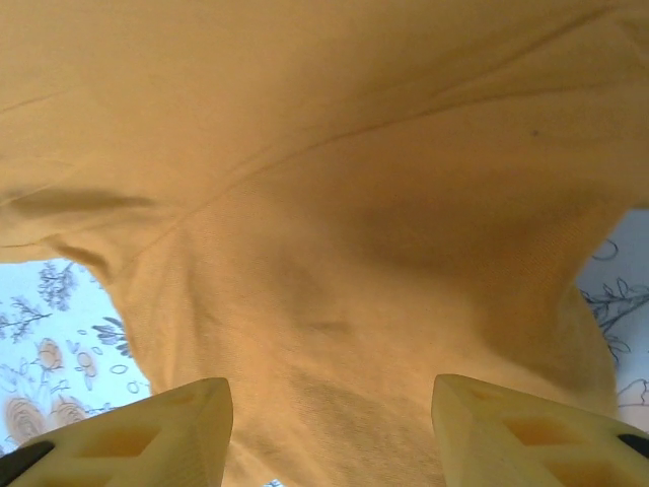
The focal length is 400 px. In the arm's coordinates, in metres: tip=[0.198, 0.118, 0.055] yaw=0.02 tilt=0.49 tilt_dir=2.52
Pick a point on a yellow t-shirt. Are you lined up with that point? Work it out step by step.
Yellow t-shirt: at (332, 203)
Where the gripper would land: (381, 329)
Gap right in the image ≈ -0.016 m
Gap up in the image ≈ 0.042 m
Image right, in the arm's axes = (cos(yaw), sin(yaw)) = (cos(0.02), sin(0.02)) = (1.000, 0.020)
Image up, in the arm's axes = (-sin(yaw), cos(yaw)) = (-0.020, 1.000)
Move = gap right × image right + gap up × image up = -0.016 × (1.000, 0.020) + 0.042 × (-0.020, 1.000) = (-0.017, 0.042) m
Goal = tip + move = (0.198, 0.118) + (-0.017, 0.042) = (0.181, 0.160) m
Length of the move = √((-0.017)² + 0.042²) = 0.045 m
Lined up (within 0.02 m)? 0.045 ≥ 0.02, so no
